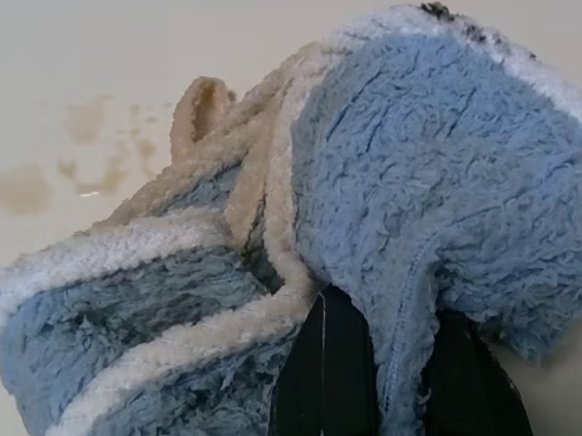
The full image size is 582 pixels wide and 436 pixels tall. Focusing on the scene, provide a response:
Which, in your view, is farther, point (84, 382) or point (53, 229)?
point (53, 229)

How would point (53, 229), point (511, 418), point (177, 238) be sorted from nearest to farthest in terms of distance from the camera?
1. point (511, 418)
2. point (177, 238)
3. point (53, 229)

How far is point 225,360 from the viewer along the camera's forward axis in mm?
97

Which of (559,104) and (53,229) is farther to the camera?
(53,229)

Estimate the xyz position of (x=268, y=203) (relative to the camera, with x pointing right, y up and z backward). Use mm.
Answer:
(-4, 3, -117)

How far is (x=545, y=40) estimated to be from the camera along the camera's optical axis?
0.170 meters

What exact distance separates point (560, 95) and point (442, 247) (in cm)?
3.6

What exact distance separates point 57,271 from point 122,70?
103 mm

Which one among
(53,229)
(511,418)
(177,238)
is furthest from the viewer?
(53,229)

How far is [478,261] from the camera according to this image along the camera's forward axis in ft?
0.324

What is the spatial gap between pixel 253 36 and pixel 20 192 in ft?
0.279

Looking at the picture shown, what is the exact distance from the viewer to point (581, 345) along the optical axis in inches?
4.96

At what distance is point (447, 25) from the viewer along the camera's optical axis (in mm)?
104

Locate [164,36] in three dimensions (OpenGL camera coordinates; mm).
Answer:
(-41, 59, -186)

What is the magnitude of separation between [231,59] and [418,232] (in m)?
0.106

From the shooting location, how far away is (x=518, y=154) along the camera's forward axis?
101mm

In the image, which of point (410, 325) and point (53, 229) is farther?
point (53, 229)

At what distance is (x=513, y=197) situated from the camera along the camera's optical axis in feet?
0.322

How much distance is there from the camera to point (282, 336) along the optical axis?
4.10 inches

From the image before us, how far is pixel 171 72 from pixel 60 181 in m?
0.048

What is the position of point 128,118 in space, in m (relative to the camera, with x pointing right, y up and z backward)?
(-0.049, 0.030, -0.172)

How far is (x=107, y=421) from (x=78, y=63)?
0.440ft

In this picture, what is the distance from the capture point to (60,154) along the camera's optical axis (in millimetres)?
168
